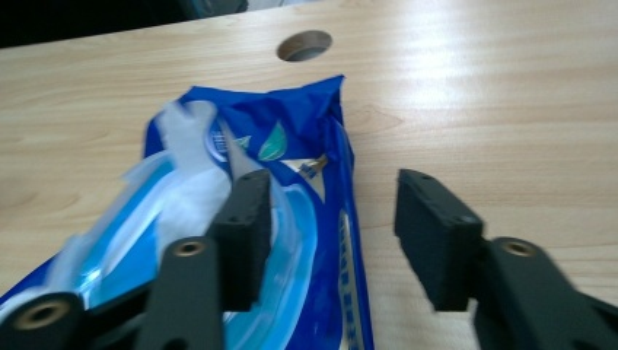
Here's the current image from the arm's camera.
What's the range from the camera to point x=363, y=267 (m)?
0.134 m.
What's the depth to point x=376, y=152 (m)?
0.183 m.
So how far away from us is point x=478, y=16 in this picture (m)?
0.242 m.
Point x=346, y=274 is less than 0.3 m from camera, true?
Yes.
What is the direct line distance between point x=363, y=267 and point x=478, y=16 (m)?
0.221 m.
Please give distance of point x=346, y=274 from point x=550, y=92. Give it in m.
0.162 m.
